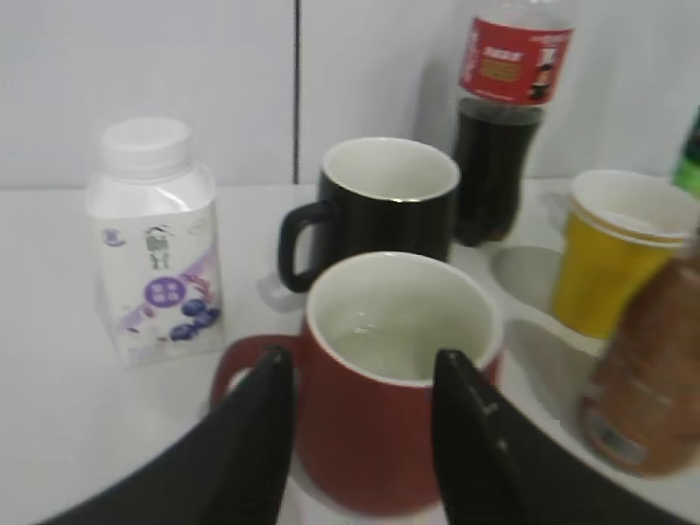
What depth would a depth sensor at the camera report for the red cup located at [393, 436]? The range from the camera to the red cup located at [393, 436] is 18.4 cm.
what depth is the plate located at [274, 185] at I don't see any plate in this image.
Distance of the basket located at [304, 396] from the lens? The camera can't see the basket from here.
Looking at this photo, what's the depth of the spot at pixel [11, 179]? The spot at pixel [11, 179] appears at a camera distance of 42.4 cm.
